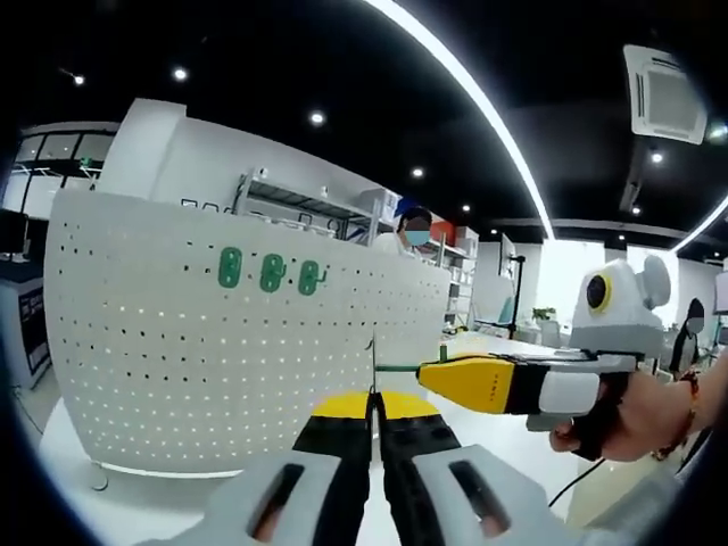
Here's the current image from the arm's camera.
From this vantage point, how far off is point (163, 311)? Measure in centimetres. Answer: 18.5 cm
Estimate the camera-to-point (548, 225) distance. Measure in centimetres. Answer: 361.7 cm
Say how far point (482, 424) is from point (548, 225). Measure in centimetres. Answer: 466.7 cm
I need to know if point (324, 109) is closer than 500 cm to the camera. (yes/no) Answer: Yes
